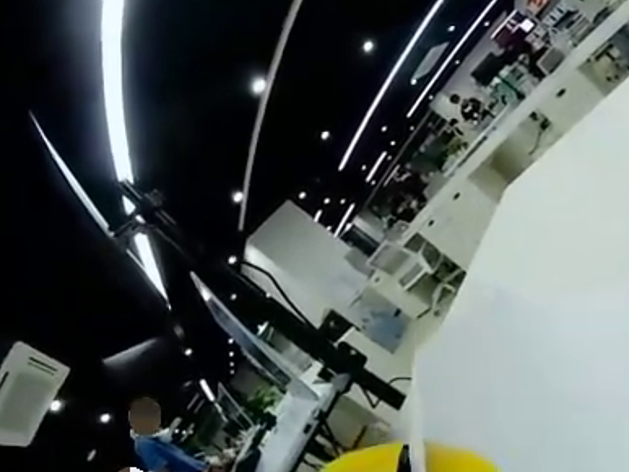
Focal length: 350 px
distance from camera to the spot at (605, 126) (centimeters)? 47.5 centimeters.
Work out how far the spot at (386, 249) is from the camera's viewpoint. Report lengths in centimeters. 326.5 centimeters.
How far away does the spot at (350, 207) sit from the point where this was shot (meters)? 5.533 meters.
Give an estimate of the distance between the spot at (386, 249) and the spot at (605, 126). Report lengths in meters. 2.820 meters.
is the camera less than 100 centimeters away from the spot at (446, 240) No.
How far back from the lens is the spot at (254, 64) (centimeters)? 299.4 centimeters.
